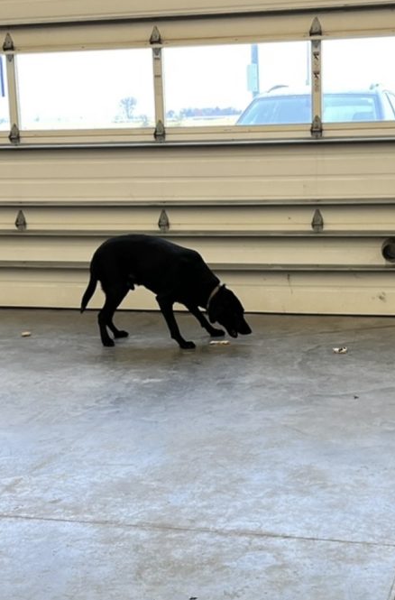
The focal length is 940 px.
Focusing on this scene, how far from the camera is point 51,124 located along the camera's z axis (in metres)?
8.18

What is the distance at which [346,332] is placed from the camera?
681 centimetres

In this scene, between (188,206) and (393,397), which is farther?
(188,206)

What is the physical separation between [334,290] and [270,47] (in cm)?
197

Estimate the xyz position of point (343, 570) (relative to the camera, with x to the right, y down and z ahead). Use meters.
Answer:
(0.47, 0.88, 2.98)

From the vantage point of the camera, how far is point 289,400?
5.07 meters

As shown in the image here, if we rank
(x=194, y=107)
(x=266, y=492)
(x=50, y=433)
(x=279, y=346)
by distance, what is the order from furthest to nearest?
(x=194, y=107) → (x=279, y=346) → (x=50, y=433) → (x=266, y=492)

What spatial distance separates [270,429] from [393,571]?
163 centimetres

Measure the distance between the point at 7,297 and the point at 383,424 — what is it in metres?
4.71

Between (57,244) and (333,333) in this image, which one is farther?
(57,244)

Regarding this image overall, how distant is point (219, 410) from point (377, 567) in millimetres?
2023

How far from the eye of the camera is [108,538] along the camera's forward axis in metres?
3.34

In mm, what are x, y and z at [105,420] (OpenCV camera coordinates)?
(-470, 623, 4822)

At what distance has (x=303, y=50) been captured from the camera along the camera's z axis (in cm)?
729

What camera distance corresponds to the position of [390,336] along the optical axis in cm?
663

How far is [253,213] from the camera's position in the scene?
7.56m

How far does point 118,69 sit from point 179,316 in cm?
211

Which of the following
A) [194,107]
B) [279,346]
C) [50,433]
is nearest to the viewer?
[50,433]

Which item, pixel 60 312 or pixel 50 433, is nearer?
pixel 50 433

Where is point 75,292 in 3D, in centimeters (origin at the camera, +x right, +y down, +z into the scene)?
(-105, -6, 817)

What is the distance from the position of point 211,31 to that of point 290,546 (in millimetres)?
5256

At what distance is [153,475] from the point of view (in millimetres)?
3983

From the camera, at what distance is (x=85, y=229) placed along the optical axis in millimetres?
8048
